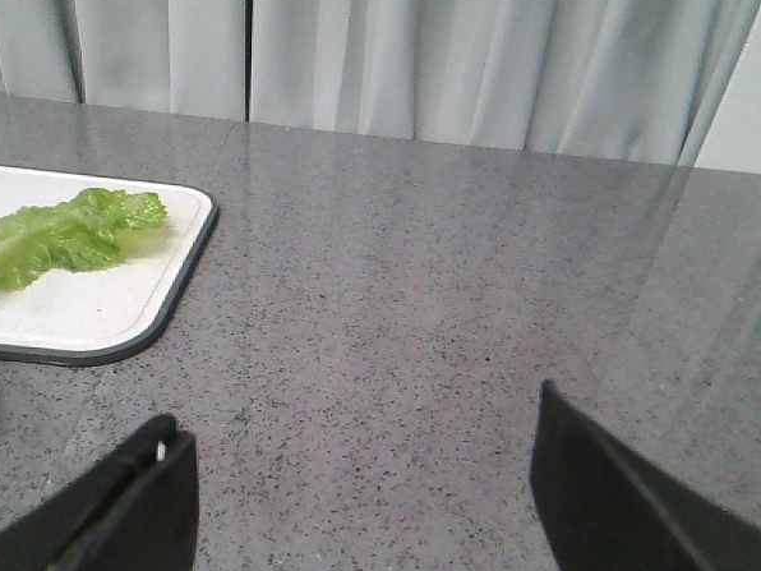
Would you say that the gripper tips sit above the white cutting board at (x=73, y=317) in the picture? No.
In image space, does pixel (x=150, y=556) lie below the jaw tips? Yes.
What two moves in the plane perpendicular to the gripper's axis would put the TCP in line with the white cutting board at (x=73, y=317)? Left: 18.0 cm / down: 9.1 cm.
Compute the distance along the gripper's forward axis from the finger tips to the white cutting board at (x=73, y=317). 27.0 cm.
